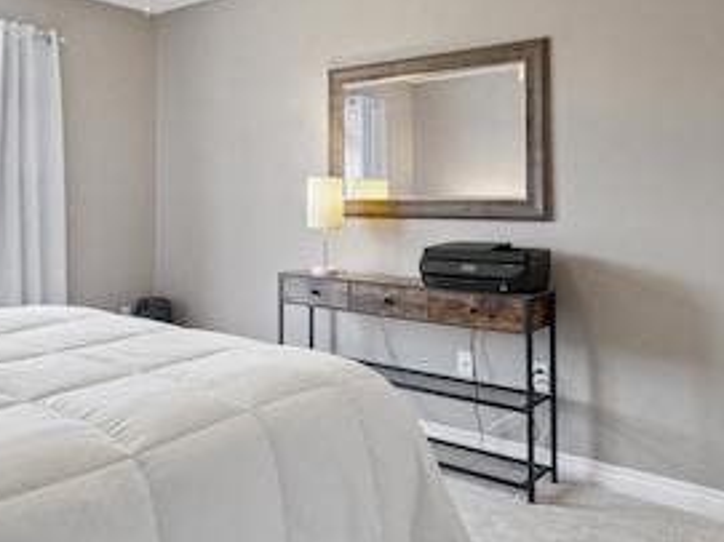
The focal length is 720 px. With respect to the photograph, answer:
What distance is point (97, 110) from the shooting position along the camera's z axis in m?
4.31

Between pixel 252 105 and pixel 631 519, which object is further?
pixel 252 105

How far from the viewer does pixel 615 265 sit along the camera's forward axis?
11.2ft

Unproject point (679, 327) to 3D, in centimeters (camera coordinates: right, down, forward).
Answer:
(117, 19, 332)

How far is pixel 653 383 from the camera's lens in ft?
11.1

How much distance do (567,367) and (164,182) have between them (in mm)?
2655

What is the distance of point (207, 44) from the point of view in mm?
4450

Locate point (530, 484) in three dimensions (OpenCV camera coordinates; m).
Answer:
(0.60, 0.81, 3.25)

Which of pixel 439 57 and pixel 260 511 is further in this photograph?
pixel 439 57

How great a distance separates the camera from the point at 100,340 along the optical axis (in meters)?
2.08

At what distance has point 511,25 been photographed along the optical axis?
3507 millimetres

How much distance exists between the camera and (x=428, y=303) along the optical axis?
3.41 m

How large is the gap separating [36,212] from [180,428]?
9.54ft

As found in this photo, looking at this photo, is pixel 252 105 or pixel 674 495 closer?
pixel 674 495

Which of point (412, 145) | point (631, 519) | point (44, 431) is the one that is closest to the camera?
point (44, 431)

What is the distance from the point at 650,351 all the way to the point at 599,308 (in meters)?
0.23

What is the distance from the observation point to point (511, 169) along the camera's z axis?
358 cm

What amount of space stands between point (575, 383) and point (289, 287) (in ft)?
4.40

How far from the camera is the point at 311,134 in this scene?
162 inches

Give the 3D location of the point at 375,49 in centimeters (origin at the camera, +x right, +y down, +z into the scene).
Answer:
(5, -118, 386)

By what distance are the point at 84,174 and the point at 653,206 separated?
3.02m

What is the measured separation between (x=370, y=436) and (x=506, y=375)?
6.47ft

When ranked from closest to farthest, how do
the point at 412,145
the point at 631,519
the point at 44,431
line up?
the point at 44,431 < the point at 631,519 < the point at 412,145
